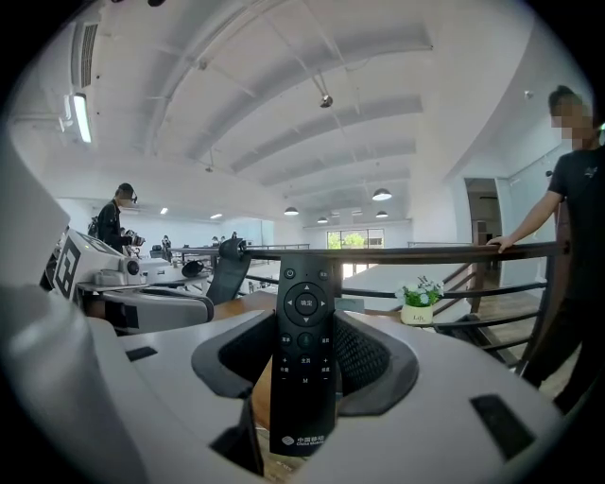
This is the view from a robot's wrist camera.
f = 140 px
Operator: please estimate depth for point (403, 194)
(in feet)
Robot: 15.5
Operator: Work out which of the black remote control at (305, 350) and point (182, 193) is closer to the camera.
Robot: black remote control at (305, 350)
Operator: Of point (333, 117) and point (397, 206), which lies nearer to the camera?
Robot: point (333, 117)
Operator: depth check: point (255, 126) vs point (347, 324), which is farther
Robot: point (255, 126)
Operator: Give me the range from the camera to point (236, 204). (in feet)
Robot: 15.0
